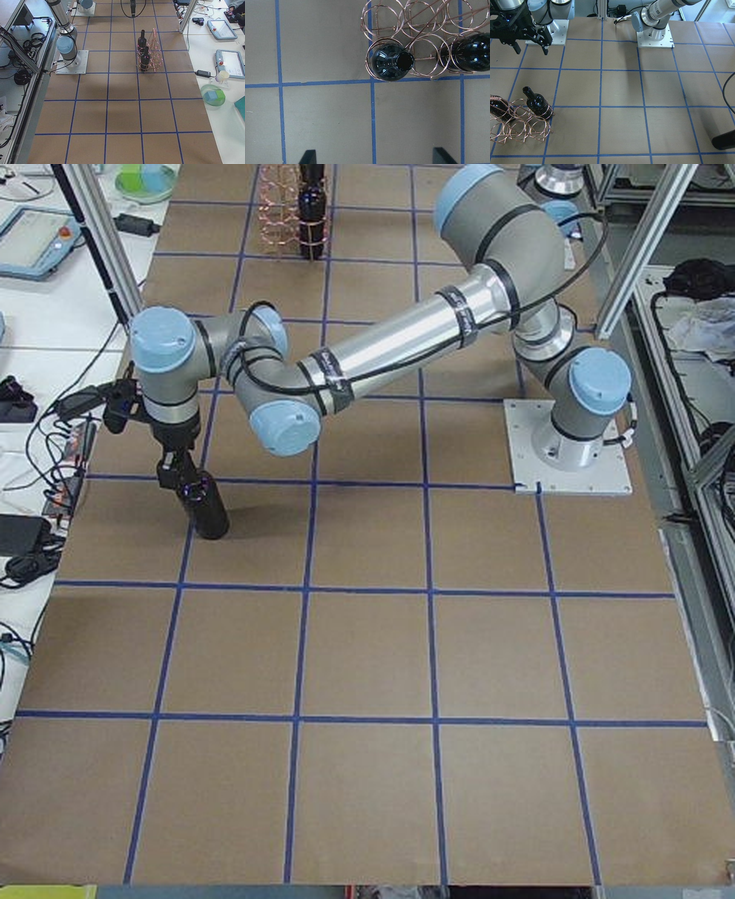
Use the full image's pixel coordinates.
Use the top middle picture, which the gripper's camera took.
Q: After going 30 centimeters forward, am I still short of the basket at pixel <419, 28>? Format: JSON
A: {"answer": true}
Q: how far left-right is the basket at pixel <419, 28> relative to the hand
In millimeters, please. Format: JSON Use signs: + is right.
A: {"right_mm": 146}
